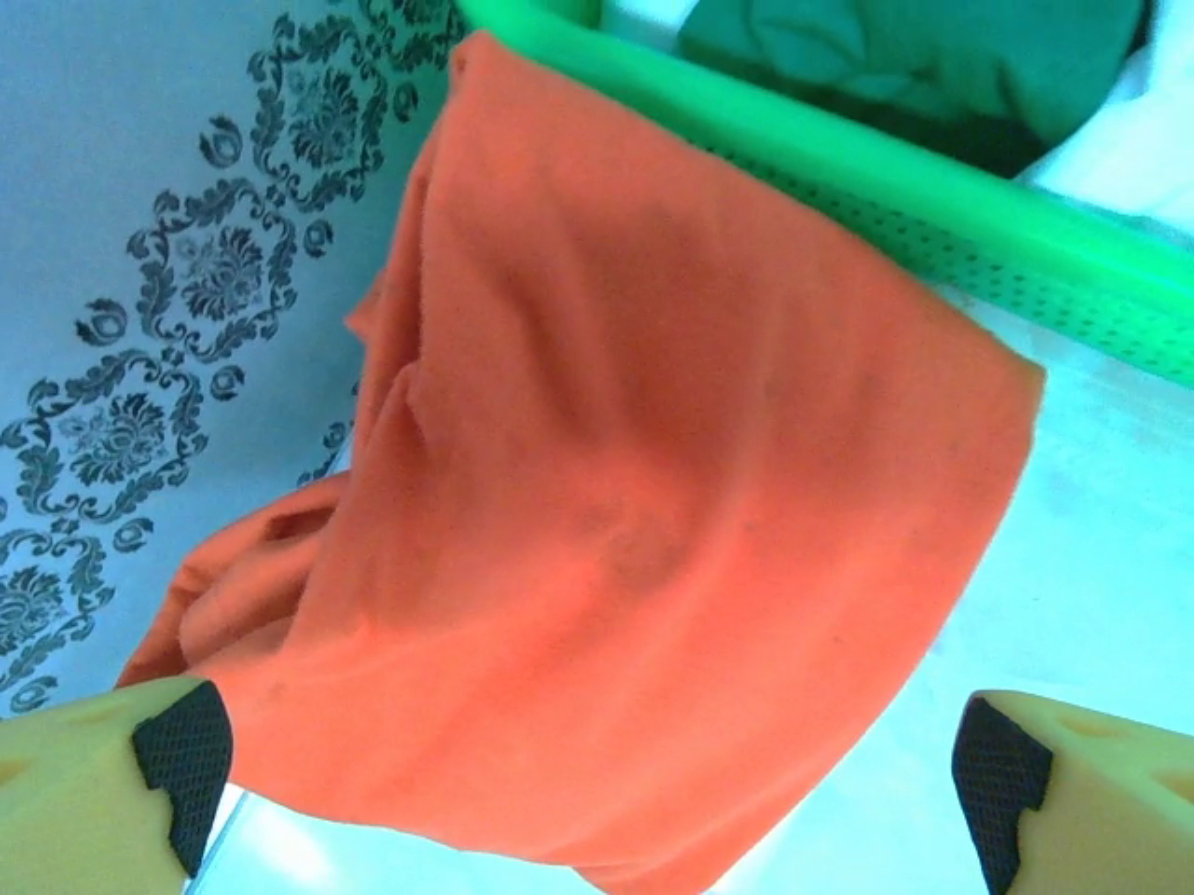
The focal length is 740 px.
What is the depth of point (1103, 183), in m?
0.176
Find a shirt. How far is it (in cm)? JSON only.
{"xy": [635, 541], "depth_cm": 16.5}
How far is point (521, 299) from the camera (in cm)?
16.2
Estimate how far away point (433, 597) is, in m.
0.159
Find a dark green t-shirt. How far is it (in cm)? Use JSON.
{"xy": [896, 66], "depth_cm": 20.7}
